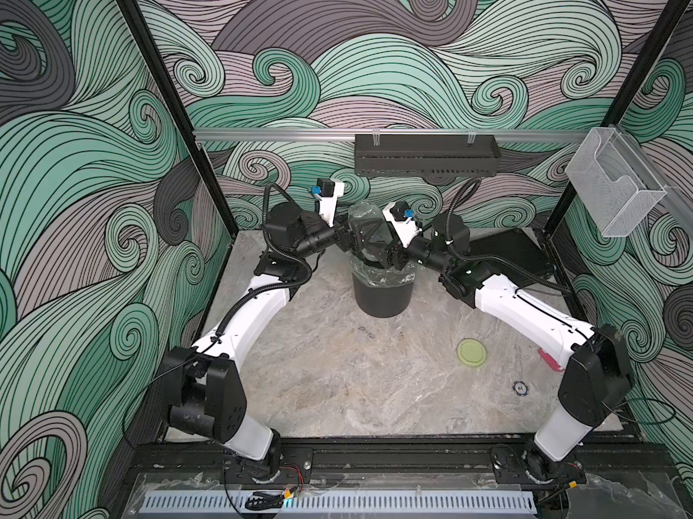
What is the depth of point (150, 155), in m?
0.827
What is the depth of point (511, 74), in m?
0.863
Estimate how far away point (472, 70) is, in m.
0.844
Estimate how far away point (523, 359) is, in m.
0.920
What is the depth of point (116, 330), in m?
0.726
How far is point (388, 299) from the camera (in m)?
1.044
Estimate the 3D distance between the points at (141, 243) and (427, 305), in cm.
78.5
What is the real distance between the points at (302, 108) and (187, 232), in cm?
50.0
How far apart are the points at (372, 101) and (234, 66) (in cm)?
35.9
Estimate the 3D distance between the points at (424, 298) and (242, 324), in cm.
66.0
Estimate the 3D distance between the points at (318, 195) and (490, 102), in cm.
59.0
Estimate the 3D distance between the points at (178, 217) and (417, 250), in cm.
70.9
